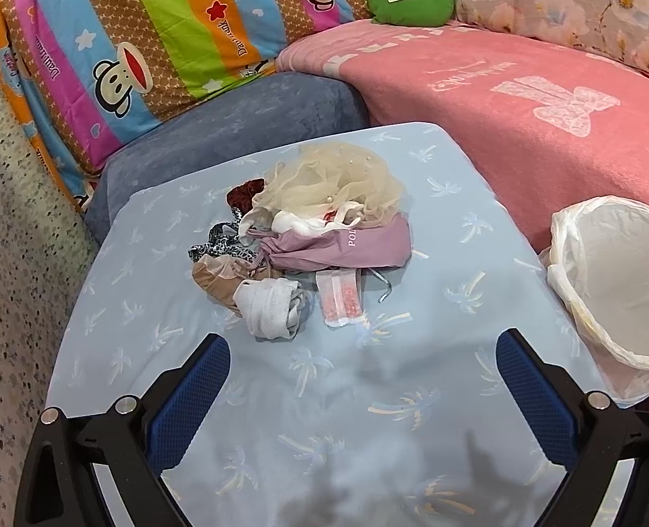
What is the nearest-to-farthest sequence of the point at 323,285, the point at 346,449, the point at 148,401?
the point at 148,401 < the point at 346,449 < the point at 323,285

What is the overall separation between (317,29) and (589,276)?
3.815 ft

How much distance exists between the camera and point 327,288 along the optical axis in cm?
31.5

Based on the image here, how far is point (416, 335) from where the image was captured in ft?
0.939

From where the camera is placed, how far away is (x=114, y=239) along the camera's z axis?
1.749 ft

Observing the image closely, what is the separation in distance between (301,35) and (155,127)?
0.606 meters

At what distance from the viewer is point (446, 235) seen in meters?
0.354

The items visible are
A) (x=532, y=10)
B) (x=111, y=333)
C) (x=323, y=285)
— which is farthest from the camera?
(x=532, y=10)

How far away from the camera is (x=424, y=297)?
0.310m

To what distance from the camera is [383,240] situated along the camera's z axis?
0.310 metres

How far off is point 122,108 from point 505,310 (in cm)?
106.3

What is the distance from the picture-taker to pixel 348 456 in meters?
0.230

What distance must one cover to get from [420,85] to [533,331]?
536 mm

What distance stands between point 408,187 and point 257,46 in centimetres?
87.6

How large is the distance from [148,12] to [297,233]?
0.881 meters

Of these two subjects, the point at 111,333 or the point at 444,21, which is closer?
the point at 111,333

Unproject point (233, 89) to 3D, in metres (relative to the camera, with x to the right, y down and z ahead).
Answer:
(-0.332, -0.589, 0.979)

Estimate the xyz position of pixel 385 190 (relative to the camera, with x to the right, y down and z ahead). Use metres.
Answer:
(0.063, -0.076, 0.330)

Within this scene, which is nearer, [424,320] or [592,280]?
[424,320]

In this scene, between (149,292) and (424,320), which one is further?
(149,292)

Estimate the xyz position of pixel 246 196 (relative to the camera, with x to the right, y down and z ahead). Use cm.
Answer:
(-11.7, -9.7, 46.4)

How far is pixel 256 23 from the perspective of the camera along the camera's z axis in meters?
0.843

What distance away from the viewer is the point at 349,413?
254 millimetres
